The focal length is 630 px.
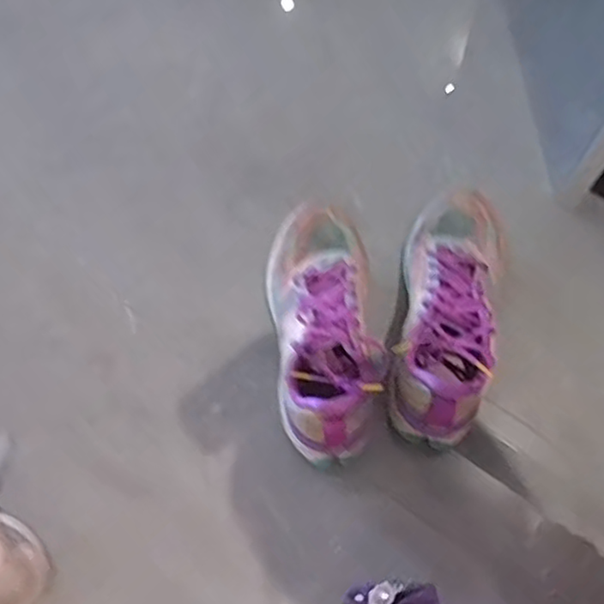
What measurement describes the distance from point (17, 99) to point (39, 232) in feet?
0.621

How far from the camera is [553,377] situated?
25.89 inches

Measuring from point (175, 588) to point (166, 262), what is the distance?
340 mm

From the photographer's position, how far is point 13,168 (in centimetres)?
76.7

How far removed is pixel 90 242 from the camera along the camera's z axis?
0.724m

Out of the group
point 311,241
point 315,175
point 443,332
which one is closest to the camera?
point 443,332

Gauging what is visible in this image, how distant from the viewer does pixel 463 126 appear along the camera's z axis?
2.636 feet

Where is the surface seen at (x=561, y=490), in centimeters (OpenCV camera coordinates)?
(25.6, 18.6, 62.5)

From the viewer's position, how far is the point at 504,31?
0.835 metres

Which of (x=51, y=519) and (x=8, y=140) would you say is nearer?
(x=51, y=519)

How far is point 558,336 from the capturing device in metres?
0.665

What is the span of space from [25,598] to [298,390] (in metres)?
0.312

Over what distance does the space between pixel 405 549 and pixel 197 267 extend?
1.219 feet

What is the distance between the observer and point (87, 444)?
2.120 feet

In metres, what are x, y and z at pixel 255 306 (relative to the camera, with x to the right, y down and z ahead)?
(-0.052, 0.005, 0.708)

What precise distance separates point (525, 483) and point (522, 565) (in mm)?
76

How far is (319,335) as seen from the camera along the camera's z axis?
0.584 meters

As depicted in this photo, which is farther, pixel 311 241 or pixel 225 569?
pixel 311 241

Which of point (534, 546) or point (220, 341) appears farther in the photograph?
point (220, 341)

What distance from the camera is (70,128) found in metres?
0.781

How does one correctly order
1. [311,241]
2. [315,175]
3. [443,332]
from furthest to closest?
[315,175]
[311,241]
[443,332]

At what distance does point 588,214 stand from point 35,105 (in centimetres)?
68.4

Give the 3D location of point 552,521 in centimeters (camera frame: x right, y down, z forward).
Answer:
(24.3, 21.3, 61.7)
